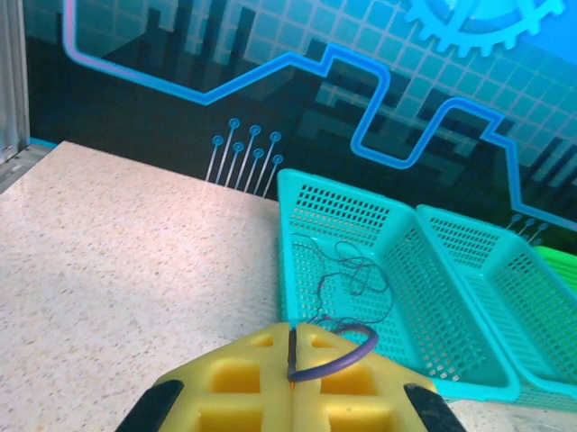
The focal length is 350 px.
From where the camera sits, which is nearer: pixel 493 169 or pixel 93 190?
pixel 93 190

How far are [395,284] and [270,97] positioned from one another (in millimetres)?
368

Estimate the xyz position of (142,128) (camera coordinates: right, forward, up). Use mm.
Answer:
(-244, 587, 147)

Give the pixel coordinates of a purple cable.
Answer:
(346, 359)

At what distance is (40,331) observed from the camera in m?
0.339

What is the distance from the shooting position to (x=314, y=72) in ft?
1.798

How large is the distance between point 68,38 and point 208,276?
0.402m

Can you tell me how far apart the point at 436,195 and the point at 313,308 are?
14.58 inches

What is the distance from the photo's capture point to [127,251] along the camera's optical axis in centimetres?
45.5

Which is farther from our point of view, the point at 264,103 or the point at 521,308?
the point at 521,308

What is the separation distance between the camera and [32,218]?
44.2 cm

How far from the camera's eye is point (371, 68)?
549mm

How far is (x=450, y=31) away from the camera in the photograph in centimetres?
52.2

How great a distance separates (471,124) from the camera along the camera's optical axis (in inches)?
23.95

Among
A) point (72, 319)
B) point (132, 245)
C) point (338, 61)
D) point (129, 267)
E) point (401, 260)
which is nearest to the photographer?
point (72, 319)

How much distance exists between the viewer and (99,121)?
0.577 metres

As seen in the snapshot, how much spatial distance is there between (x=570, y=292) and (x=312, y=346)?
69.5 centimetres

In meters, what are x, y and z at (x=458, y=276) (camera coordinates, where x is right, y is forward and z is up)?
(0.241, 0.495, -0.087)
